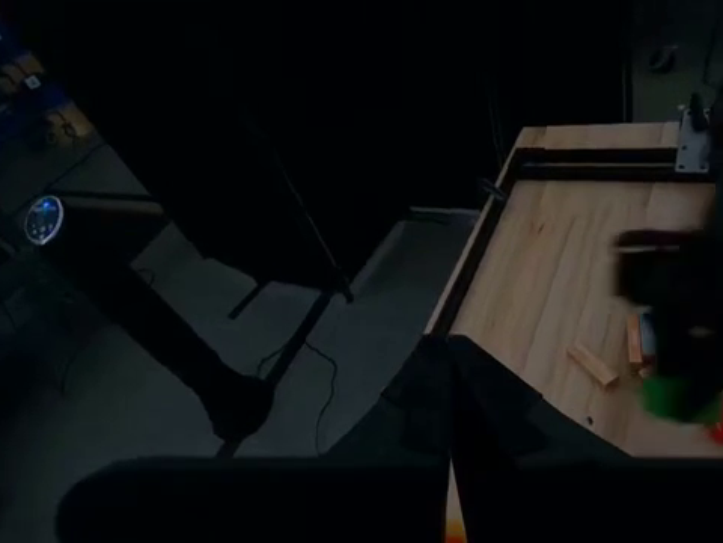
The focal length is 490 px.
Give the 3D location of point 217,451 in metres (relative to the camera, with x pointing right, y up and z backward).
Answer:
(-0.534, -0.674, -1.866)

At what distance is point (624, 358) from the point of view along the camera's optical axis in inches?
24.48

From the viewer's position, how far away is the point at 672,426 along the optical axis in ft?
1.773

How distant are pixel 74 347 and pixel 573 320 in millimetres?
2740

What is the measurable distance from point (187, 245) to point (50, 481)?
1.402 metres

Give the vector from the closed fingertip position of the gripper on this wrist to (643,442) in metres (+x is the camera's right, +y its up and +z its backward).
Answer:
(0.312, -0.182, -0.433)

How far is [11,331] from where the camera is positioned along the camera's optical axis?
9.928ft

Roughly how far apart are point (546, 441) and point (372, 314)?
201.7 centimetres

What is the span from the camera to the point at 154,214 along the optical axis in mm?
3484

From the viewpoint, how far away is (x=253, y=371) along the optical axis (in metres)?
2.086

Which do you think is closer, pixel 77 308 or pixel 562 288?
pixel 562 288

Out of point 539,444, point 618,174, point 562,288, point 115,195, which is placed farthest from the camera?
point 115,195

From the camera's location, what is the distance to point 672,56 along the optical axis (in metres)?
2.570

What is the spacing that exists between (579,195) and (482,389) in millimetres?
892

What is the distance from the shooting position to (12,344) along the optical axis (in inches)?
116.54

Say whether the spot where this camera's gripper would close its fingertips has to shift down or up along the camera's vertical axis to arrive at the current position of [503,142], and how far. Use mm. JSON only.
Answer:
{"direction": "up", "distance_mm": 502}

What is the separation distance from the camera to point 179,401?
2.126m

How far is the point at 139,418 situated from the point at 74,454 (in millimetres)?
299

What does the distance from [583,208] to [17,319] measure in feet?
10.912

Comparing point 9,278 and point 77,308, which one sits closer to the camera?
point 9,278

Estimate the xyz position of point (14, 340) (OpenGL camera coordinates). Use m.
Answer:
(-2.006, -0.400, -2.995)

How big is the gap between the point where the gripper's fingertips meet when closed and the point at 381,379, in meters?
1.752

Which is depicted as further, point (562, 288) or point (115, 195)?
point (115, 195)

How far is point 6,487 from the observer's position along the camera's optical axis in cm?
214.4

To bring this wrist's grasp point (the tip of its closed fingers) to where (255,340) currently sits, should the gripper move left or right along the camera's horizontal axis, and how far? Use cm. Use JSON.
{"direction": "left", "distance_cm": 48.7}

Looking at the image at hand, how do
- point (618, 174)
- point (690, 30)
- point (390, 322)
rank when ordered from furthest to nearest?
1. point (690, 30)
2. point (390, 322)
3. point (618, 174)

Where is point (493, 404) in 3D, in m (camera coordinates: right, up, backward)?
(0.020, -0.020, -0.071)
